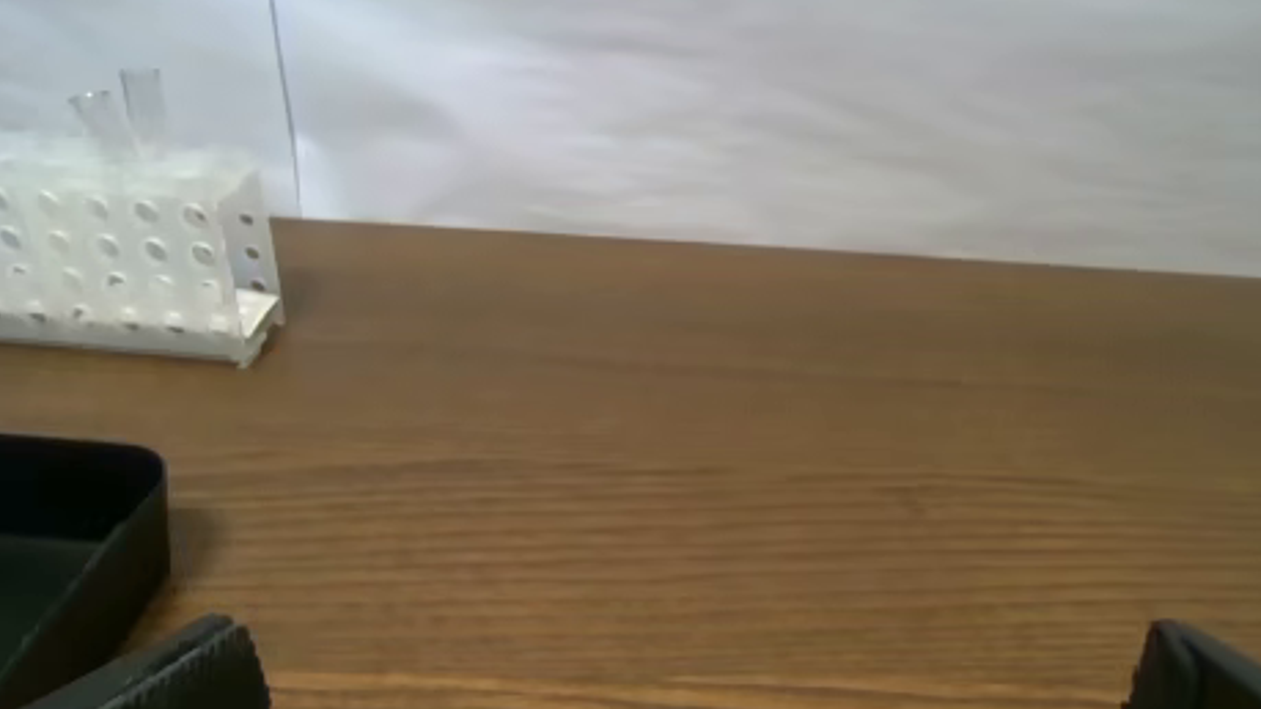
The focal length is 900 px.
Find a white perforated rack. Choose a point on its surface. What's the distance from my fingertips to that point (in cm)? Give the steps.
Where the fingertips would meet: at (696, 672), depth: about 9.9 cm
White perforated rack: at (23, 240), depth: about 41.5 cm
Ahead = object depth - fingertip depth = 41.5 - 9.9 = 31.6 cm
Right of the fingertips: about -31.2 cm
Down from the fingertips: about -10.3 cm
Total distance = sqrt(ahead^2 + right^2 + down^2) = sqrt(31.6^2 + (-31.2)^2 + (-10.3)^2) = 45.6 cm
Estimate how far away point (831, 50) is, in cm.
57.5
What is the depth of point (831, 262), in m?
0.638
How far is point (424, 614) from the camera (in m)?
0.329
